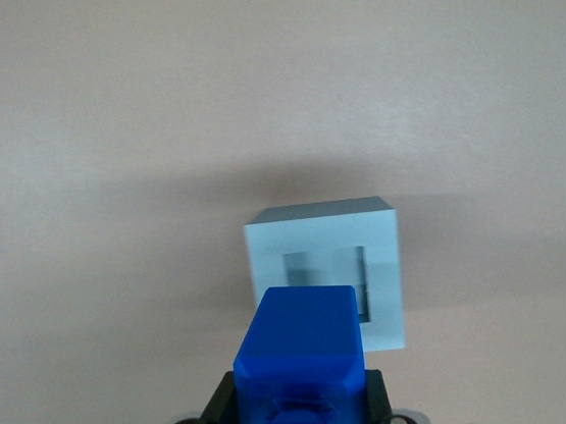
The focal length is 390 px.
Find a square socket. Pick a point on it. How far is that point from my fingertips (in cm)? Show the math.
Where the fingertips would meet: at (306, 380), depth ≈ 15.5 cm
Square socket: at (324, 276), depth ≈ 24.7 cm
Ahead = object depth - fingertip depth = 24.7 - 15.5 = 9.2 cm
Right of the fingertips ≈ 0.6 cm
Down from the fingertips ≈ -3.4 cm
Total distance = √(ahead² + right² + down²) = √(9.2² + 0.6² + (-3.4)²) = 9.8 cm
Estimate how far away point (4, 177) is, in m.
0.30
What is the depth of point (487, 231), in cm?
31.2
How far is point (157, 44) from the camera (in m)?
0.28
